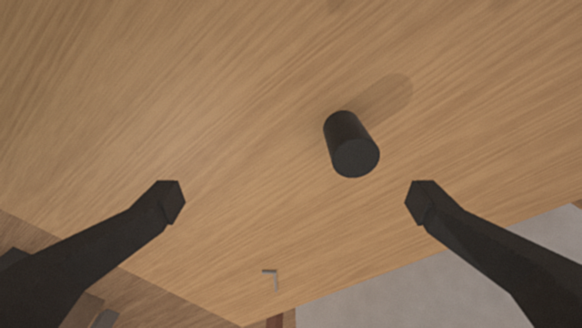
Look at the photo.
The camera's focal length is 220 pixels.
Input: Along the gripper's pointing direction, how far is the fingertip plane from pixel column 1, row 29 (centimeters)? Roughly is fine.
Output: 14 centimeters.
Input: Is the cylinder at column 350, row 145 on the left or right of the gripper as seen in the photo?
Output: Right.
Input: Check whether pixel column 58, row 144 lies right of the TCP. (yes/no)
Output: No.
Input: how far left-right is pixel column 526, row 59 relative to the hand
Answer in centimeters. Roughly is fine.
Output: Right: 22 centimeters.
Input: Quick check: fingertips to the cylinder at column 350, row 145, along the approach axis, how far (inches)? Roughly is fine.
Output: 3 inches.
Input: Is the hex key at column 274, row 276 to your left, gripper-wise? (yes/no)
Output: Yes.
